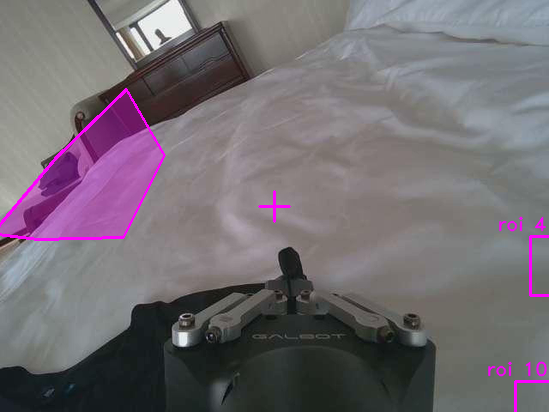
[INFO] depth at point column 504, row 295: 18.9 centimetres.
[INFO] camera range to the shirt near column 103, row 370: 29.6 centimetres.
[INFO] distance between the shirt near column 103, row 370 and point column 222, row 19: 309.9 centimetres.
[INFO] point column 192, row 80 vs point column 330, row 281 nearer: Point column 330, row 281.
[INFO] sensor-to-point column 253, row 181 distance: 45.4 centimetres.
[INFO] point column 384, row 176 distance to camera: 33.5 centimetres.
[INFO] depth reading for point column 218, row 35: 249.2 centimetres.
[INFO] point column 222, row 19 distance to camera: 284.1 centimetres.
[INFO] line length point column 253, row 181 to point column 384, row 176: 18.1 centimetres.
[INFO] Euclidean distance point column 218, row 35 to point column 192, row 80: 38.7 centimetres.
